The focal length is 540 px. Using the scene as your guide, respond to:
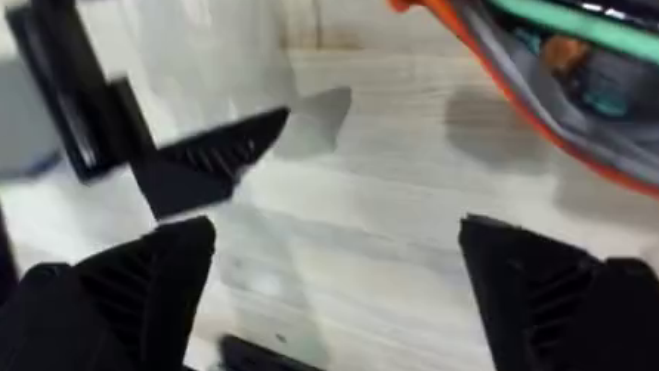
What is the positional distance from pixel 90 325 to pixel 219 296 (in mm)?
441

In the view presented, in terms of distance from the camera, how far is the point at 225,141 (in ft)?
1.093

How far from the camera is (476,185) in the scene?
1.176 feet

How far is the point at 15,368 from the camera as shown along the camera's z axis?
112 millimetres

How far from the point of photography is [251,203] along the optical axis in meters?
0.486

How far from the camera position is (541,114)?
23.4 centimetres

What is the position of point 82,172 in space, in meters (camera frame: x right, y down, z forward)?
(-0.143, -0.008, 0.314)

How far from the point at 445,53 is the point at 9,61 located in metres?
0.250

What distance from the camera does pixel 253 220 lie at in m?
0.491

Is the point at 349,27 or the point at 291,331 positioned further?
the point at 291,331

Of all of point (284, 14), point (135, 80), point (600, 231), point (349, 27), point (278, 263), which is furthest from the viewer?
point (135, 80)

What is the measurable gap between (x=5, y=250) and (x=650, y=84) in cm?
84.9

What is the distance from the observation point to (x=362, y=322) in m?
0.451

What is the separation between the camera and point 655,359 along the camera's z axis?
110 mm

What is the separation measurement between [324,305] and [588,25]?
12.14 inches

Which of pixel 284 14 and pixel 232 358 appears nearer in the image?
pixel 284 14

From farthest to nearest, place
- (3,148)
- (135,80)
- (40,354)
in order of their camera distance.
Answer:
(135,80) → (3,148) → (40,354)

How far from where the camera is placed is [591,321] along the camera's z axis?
0.396 feet

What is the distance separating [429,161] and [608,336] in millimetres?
261

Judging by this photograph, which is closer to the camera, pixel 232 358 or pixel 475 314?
pixel 475 314

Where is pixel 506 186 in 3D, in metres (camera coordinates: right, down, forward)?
(0.114, 0.001, 0.347)

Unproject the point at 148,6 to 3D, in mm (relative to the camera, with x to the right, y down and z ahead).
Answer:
(-162, -160, 488)

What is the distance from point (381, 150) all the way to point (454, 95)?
6.8 centimetres
